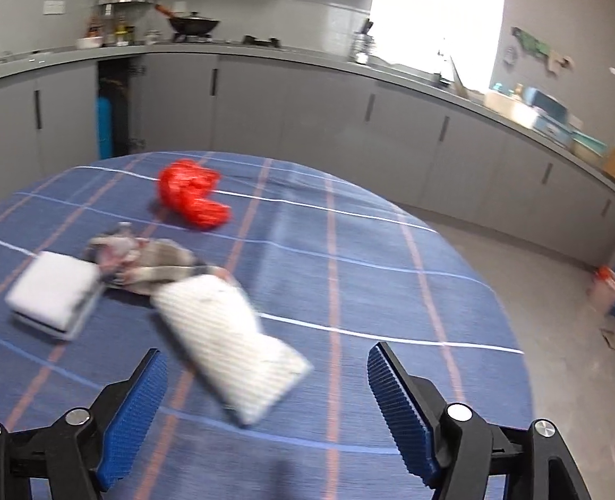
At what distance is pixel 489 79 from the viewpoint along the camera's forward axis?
191.6 cm

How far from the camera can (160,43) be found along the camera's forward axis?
144.4cm

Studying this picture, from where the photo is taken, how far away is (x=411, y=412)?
0.255ft

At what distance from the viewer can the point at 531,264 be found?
186.5 cm

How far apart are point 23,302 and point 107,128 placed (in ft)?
5.534

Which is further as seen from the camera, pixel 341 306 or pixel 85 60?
pixel 85 60

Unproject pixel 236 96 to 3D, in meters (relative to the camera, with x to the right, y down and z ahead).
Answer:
(-0.350, -0.808, 1.562)

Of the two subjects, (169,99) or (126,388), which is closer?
(126,388)

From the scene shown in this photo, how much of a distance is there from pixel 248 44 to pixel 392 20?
39.55 inches

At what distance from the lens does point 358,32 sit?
1817 millimetres

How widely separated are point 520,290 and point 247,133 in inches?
69.00

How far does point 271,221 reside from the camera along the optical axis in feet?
1.125

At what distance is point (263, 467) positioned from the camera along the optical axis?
0.449 ft

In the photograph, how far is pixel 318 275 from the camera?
0.283 m

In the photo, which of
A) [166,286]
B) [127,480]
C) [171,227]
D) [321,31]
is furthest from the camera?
[321,31]

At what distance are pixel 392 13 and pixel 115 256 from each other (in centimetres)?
232.6

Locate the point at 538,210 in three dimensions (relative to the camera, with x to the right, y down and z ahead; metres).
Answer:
(1.602, -0.287, 1.839)
